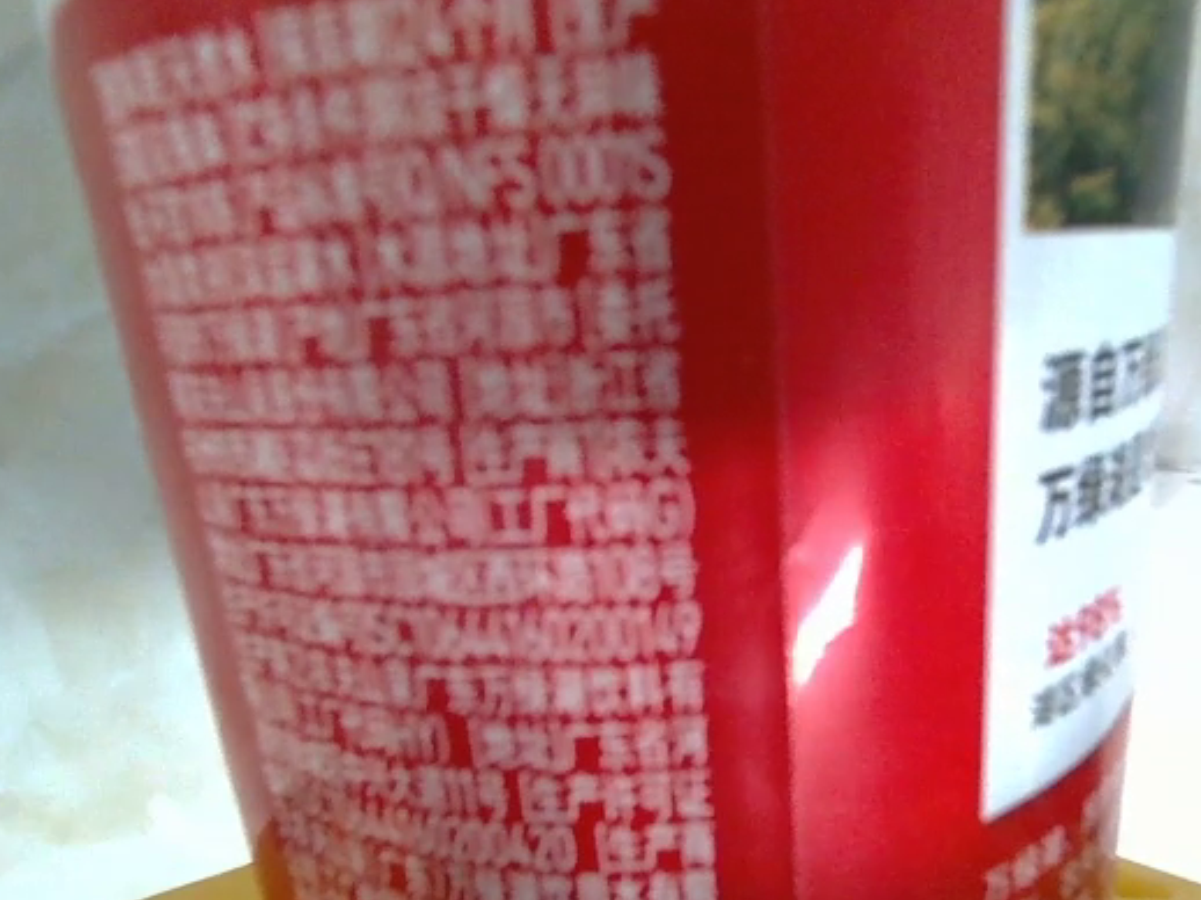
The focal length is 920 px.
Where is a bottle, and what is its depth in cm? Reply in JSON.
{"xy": [648, 374], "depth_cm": 4.7}
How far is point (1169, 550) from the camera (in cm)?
20.9
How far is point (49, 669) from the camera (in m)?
0.168
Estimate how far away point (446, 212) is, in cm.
4.6
